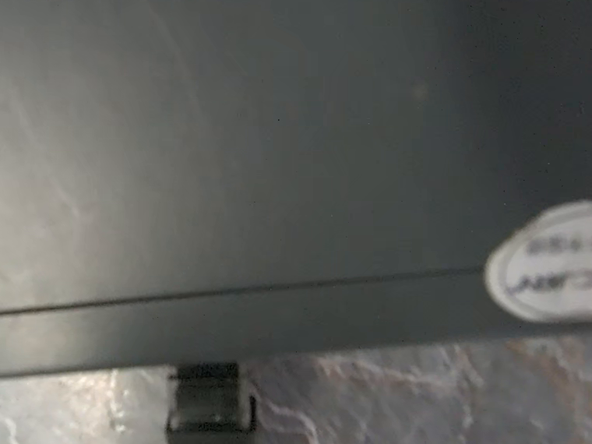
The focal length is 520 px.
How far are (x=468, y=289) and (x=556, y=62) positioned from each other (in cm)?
2.3

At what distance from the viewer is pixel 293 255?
0.200 ft

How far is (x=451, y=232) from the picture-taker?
0.202 feet

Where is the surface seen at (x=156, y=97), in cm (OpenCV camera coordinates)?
(-1.5, -1.2, 5.5)

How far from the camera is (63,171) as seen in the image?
0.184 ft

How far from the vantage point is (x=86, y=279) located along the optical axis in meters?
0.059

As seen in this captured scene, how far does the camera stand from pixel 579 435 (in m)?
0.096

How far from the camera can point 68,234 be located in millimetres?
58

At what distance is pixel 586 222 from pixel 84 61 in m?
0.056

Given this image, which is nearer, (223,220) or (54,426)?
(223,220)

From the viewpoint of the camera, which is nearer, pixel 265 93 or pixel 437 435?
pixel 265 93

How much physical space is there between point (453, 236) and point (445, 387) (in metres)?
0.040

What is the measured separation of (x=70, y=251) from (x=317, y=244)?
29 mm

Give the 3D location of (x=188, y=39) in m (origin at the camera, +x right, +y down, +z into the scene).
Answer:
(-0.011, -0.018, 0.054)

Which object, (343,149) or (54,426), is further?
(54,426)

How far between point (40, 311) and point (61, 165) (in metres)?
0.017

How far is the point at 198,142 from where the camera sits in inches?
2.24

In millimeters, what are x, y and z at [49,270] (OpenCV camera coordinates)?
(-30, 5, 59)

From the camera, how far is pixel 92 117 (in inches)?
2.17

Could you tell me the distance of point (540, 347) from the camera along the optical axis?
0.092m
